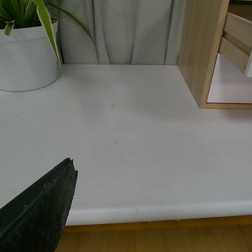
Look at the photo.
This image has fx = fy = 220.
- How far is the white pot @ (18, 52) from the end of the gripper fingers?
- Around 17.4in.
